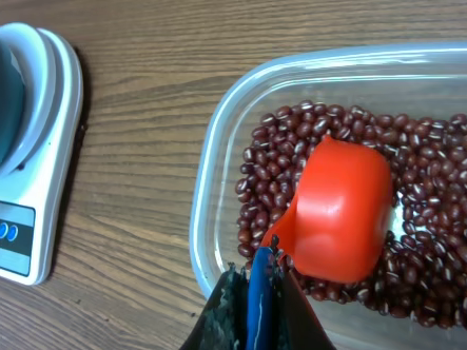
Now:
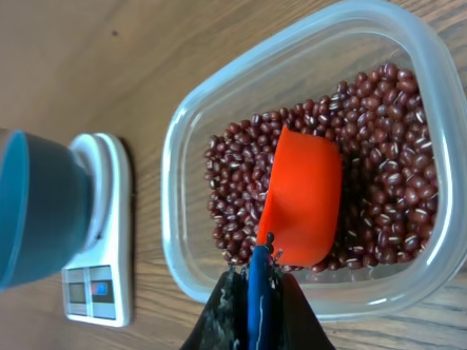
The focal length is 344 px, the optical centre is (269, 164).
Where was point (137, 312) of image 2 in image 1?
[57, 271]
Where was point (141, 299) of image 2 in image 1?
[67, 258]
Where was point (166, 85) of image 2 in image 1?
[163, 6]
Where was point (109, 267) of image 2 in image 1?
[32, 210]
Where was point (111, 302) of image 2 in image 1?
[23, 253]
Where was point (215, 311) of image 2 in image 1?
on the gripper
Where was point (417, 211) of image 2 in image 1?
out of view
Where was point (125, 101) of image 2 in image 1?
[91, 1]
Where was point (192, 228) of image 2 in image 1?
[225, 225]
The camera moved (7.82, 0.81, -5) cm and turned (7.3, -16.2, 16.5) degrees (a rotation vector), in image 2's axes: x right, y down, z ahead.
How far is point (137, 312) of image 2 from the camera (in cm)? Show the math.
In image 1: (57, 271)
Lens distortion: small
Without the rotation = (57, 271) rotated by (-7.3, 16.2, -16.5) degrees = (206, 347)
Parallax in x = 206 - 137 = 69 px
Pixels from centre = 206 - 269 = -63 px
Depth = (focal length × move right - pixels from centre × move ahead) / parallax = (344 × 7.82 - (-63) × (-5)) / 69 = (2690.08 - 315) / 69 = 2375.08 / 69 = 34.4 cm
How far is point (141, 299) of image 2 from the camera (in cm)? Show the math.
In image 1: (67, 258)
Lens distortion: small
Without the rotation = (67, 258) rotated by (-7.3, 16.2, -16.5) degrees = (212, 332)
Parallax in x = 212 - 141 = 71 px
Pixels from centre = 212 - 269 = -57 px
Depth = (focal length × move right - pixels from centre × move ahead) / parallax = (344 × 7.82 - (-57) × (-5)) / 71 = (2690.08 - 285) / 71 = 2405.08 / 71 = 33.9 cm
